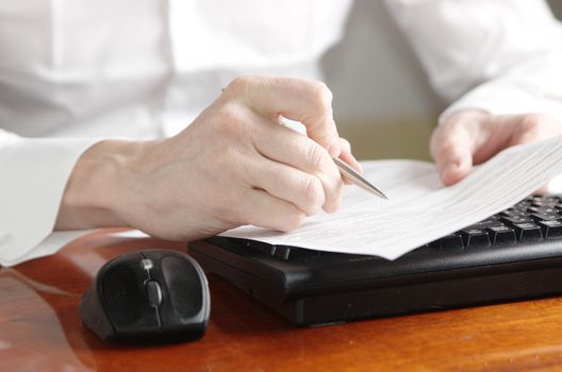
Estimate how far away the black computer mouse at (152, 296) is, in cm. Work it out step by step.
Opposite edges: (82, 299), (210, 299)
Physical size ≈ 5.0 cm
Size in the image = 210 - 82 = 128 px
Focal length ≈ 1380 px
Depth = focal length × physical size / size in the image = 1380 × 5.0 / 128 = 53.9 cm
